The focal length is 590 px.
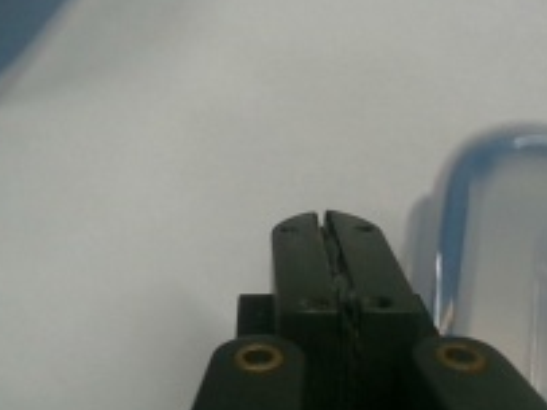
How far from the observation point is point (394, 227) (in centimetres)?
16.3

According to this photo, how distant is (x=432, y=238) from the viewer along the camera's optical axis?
0.16 metres

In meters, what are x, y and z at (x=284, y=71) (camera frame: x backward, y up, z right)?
(-0.189, 0.042, 0.003)

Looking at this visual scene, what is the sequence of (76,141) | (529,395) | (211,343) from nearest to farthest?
(529,395) → (211,343) → (76,141)

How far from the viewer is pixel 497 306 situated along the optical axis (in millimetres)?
152

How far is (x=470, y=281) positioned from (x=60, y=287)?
4.27 inches

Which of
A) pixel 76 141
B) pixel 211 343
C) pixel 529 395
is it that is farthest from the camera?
pixel 76 141

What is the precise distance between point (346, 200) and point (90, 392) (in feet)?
0.28

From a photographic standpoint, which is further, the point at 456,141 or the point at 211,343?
the point at 456,141

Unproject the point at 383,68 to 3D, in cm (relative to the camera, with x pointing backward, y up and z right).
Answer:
(-19.0, 4.4, 3.5)

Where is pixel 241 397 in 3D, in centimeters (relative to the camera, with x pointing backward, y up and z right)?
(-6.4, -2.1, -0.4)

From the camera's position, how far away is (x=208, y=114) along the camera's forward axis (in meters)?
0.18

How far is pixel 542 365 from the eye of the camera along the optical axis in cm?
13.4

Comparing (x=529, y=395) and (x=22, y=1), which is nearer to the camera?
(x=529, y=395)

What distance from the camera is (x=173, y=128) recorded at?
0.18 metres

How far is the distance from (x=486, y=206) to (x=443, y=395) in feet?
0.36

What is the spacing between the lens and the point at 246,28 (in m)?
0.20

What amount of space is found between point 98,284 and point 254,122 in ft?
0.22

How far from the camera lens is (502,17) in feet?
0.66

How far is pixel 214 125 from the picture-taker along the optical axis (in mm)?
179

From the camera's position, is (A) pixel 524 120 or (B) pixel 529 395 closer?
(B) pixel 529 395

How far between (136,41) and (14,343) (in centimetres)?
10.3
